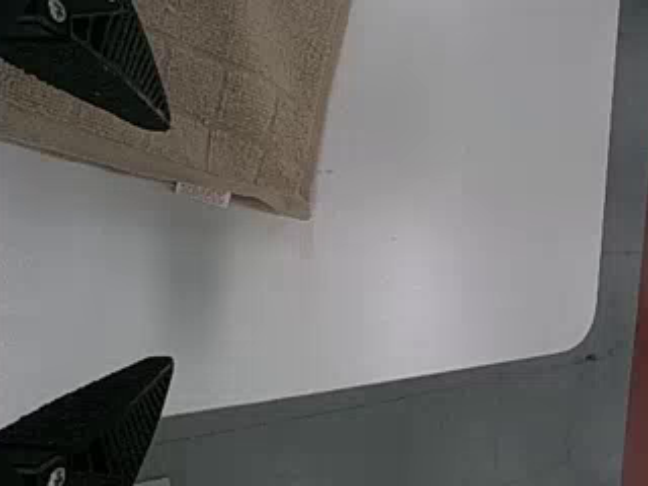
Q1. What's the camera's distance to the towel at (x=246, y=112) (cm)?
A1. 23.1cm

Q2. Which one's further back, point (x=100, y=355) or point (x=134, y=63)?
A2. point (x=100, y=355)

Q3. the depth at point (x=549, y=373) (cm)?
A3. 158.6cm

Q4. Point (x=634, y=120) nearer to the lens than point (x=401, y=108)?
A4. no

